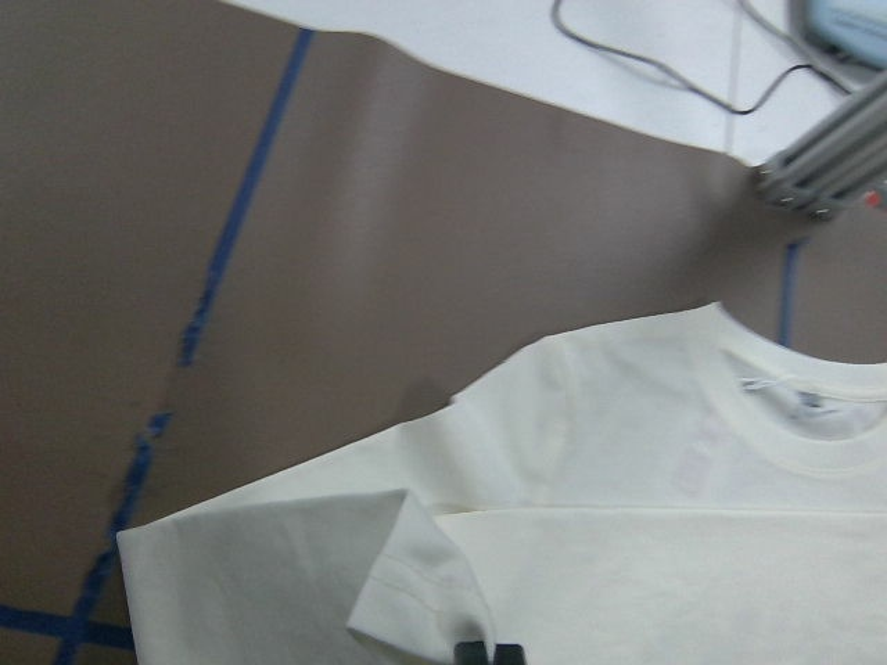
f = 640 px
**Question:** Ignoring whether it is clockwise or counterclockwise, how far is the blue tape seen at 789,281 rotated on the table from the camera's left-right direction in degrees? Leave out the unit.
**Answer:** 72

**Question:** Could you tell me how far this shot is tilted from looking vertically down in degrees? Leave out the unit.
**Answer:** 22

